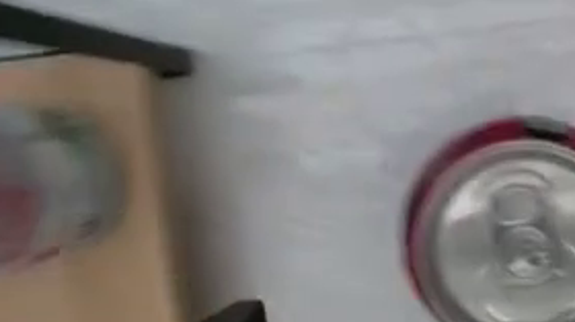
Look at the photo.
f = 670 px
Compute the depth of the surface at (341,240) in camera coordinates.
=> 29.8 cm
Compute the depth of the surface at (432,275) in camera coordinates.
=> 16.8 cm
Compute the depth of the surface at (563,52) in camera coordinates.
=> 26.6 cm
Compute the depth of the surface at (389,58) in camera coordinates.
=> 28.7 cm
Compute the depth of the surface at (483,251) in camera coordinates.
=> 16.4 cm
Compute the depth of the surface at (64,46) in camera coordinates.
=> 23.8 cm
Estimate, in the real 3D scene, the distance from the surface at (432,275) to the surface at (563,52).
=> 14.6 cm
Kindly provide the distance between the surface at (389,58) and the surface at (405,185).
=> 5.5 cm
